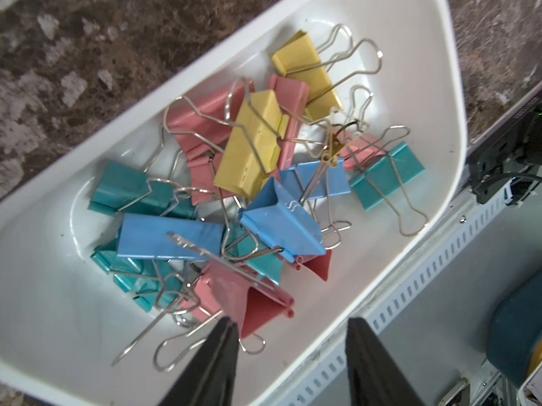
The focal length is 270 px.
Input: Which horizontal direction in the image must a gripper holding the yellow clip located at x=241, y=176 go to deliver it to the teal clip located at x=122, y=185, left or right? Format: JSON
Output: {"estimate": "left"}
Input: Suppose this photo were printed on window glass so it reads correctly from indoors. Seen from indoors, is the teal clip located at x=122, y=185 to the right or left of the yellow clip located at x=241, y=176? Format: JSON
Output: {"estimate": "left"}
